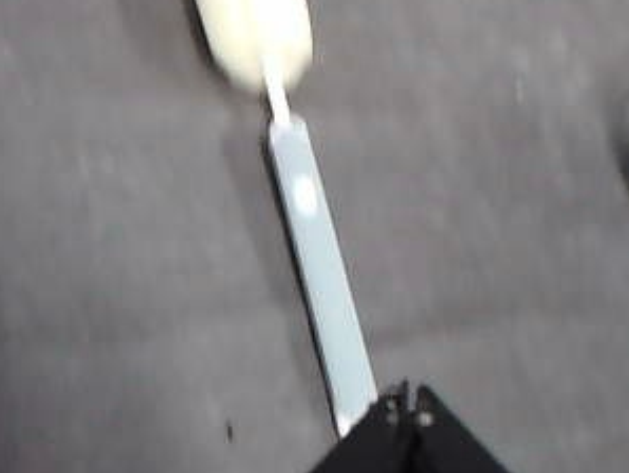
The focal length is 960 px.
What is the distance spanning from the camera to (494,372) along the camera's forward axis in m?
0.431

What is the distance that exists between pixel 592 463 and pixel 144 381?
0.647ft

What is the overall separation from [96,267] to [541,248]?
0.217 m

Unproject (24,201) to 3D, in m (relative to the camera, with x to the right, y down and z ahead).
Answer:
(-0.120, -0.015, 0.415)

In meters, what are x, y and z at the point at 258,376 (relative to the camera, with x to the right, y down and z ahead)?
(-0.023, 0.058, 0.399)

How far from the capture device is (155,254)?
41.8 cm

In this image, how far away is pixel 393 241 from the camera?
45.6 cm

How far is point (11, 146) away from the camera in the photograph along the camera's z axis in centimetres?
42.9

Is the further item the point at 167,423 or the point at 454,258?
the point at 454,258

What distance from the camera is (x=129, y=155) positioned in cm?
44.3

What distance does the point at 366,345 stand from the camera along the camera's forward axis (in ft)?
1.382

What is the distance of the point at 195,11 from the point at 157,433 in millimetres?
233

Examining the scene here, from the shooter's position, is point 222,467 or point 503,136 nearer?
point 222,467

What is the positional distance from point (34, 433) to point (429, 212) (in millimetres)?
210

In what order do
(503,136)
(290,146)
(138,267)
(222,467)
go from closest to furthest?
(222,467) → (138,267) → (290,146) → (503,136)

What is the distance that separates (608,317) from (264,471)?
0.195 metres

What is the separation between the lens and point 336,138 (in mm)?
484

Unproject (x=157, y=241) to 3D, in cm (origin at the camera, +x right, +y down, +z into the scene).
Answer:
(-6.7, 0.2, 42.2)

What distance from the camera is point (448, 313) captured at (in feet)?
1.450

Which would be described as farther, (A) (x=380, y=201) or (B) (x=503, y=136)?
(B) (x=503, y=136)

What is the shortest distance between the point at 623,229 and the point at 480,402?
0.147 meters

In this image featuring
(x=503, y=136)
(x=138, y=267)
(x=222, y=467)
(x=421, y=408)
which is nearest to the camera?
(x=421, y=408)

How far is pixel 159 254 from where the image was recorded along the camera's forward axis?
0.419 meters
